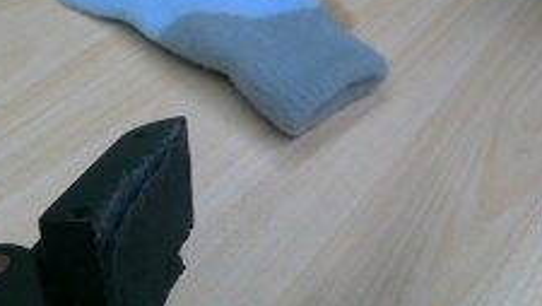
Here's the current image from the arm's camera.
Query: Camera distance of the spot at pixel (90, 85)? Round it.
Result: Roughly 0.20 metres.
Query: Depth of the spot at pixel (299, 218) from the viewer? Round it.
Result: Roughly 0.17 metres.
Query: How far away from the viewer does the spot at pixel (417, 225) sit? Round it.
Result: Roughly 0.17 metres.
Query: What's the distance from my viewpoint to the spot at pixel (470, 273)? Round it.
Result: Roughly 0.16 metres.
